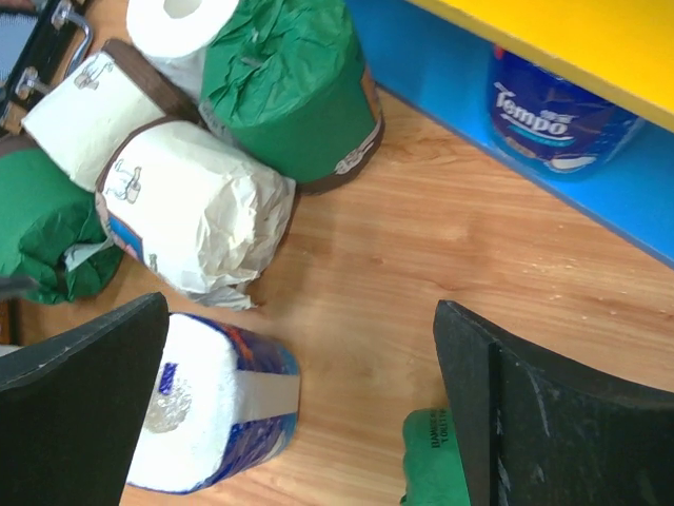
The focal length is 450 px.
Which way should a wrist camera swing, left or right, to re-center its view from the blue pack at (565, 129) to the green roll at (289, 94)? Left.
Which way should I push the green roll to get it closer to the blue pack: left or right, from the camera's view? Right.
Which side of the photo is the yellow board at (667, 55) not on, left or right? Left.
